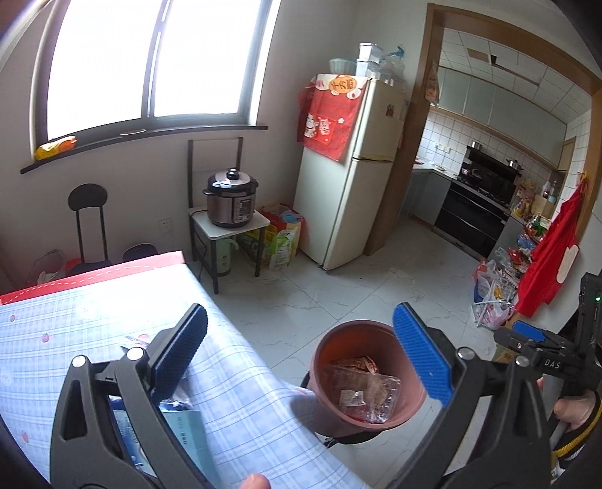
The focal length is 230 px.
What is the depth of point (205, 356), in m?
0.33
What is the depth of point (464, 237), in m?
2.53
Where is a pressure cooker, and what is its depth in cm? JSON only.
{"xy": [230, 189], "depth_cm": 109.2}
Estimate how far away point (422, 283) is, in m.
1.84
